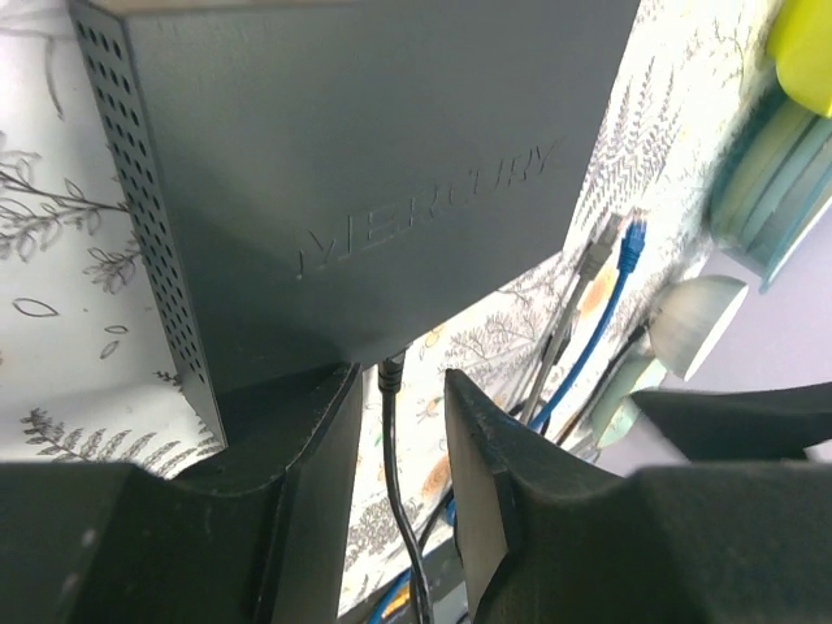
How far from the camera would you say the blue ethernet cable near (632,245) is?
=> Roughly 341 mm from the viewpoint.
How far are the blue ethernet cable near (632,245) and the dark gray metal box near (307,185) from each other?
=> Approximately 293 mm.
